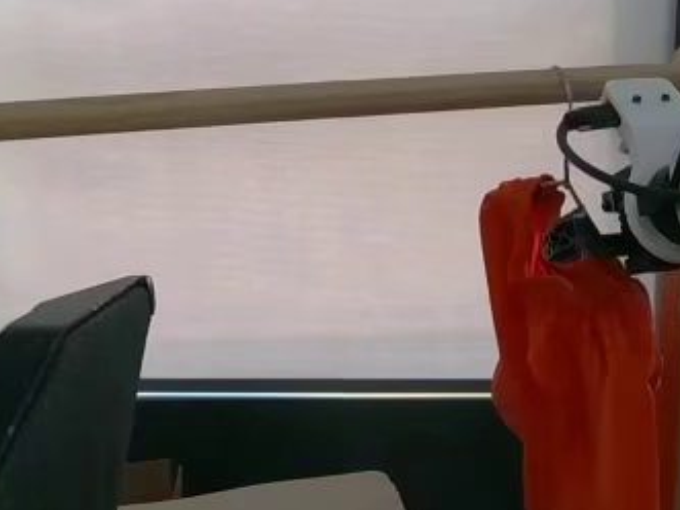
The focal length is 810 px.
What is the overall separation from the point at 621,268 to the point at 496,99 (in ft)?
0.637

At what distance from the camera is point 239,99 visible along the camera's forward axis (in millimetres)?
635

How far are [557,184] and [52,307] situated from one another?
1.480 feet

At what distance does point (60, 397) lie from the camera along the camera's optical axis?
0.074 meters

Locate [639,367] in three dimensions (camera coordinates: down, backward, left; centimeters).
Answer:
(6.5, -47.0, -17.4)

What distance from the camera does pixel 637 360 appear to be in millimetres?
470

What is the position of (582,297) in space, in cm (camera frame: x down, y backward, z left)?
(2.4, -47.4, -14.1)

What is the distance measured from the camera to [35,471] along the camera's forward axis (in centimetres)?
6.9

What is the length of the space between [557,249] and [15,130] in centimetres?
39.8

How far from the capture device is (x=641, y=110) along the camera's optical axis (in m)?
0.459

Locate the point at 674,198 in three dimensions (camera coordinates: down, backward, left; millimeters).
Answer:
(-29, -418, -172)

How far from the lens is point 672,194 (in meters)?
0.419

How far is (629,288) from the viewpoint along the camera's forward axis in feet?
1.540

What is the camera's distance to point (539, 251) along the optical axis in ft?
1.595

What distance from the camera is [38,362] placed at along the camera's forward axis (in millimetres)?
74
